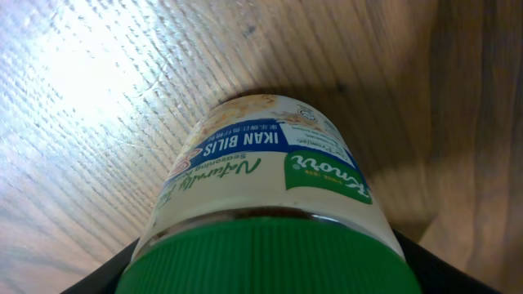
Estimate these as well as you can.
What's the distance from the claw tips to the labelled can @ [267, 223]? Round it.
Around 5 cm.

